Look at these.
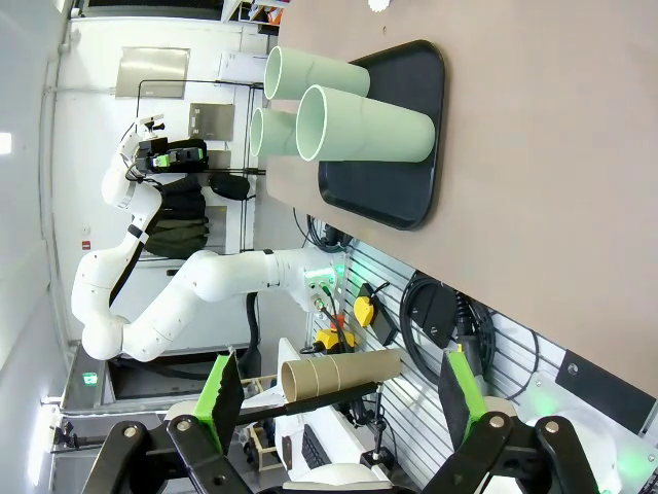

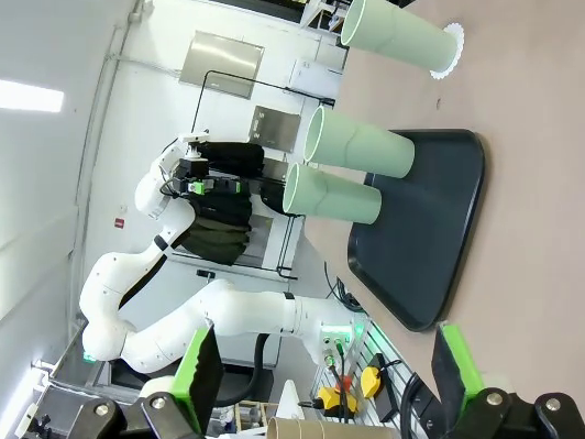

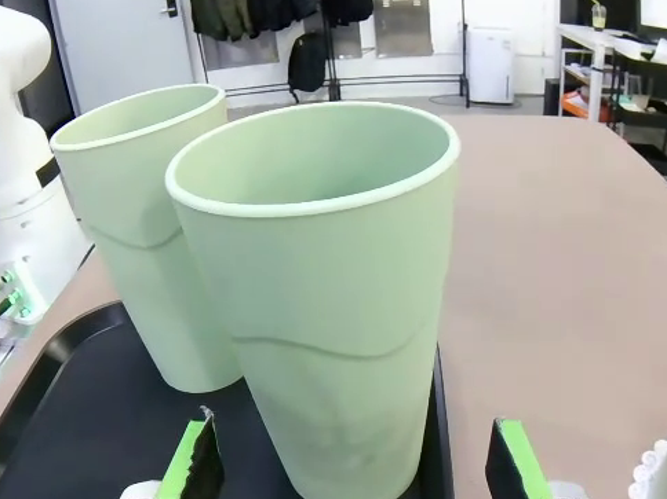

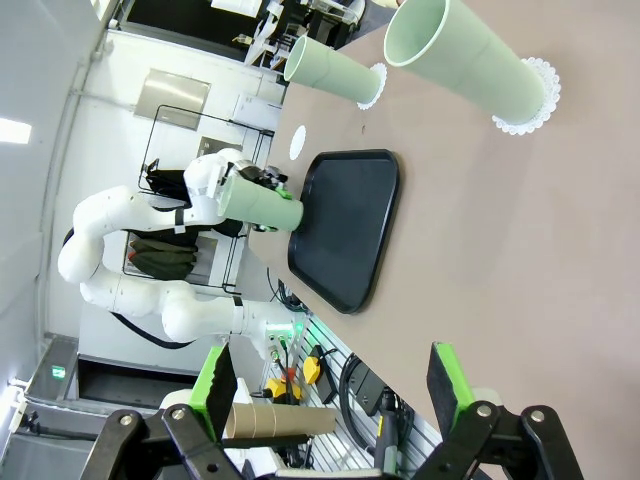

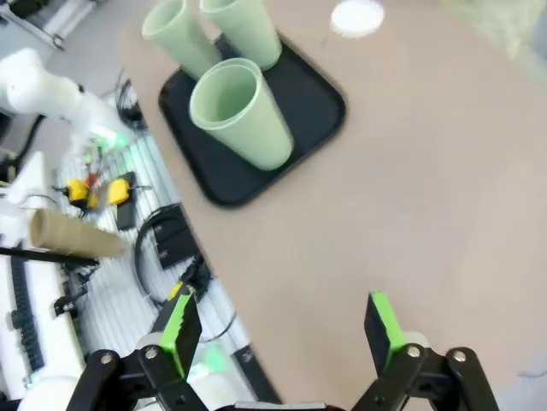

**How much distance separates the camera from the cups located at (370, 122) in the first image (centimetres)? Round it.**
about 39 centimetres

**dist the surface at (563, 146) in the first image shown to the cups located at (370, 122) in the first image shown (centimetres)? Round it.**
about 21 centimetres

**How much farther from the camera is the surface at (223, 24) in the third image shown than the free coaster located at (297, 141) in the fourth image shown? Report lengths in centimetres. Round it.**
248 centimetres

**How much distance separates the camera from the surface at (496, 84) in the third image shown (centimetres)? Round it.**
about 354 centimetres

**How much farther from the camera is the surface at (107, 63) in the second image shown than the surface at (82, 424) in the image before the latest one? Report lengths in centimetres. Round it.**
105 centimetres

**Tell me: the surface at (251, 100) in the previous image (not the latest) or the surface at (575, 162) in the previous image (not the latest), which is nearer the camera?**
the surface at (575, 162) in the previous image (not the latest)

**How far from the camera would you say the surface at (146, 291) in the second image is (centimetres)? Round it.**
about 440 centimetres

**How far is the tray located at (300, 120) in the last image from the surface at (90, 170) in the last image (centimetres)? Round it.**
about 64 centimetres

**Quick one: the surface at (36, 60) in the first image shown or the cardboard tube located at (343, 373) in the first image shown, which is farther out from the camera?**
the surface at (36, 60) in the first image shown

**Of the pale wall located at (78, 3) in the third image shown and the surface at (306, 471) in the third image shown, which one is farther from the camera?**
the pale wall located at (78, 3) in the third image shown

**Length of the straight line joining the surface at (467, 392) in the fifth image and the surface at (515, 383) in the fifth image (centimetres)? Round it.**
about 39 centimetres

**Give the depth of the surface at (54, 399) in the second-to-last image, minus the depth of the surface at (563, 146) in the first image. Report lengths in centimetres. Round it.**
283 centimetres

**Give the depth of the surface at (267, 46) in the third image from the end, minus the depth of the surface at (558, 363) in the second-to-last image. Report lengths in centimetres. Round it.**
351 centimetres

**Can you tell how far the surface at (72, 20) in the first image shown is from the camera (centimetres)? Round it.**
about 287 centimetres

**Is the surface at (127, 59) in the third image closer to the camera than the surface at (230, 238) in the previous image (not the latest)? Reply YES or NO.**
YES

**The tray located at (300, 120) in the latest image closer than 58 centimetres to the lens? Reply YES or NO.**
YES

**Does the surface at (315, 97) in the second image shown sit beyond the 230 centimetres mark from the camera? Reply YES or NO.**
YES

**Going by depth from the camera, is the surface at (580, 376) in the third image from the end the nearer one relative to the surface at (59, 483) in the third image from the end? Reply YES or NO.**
NO

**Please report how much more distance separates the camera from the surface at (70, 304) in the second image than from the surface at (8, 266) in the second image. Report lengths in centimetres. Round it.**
about 152 centimetres

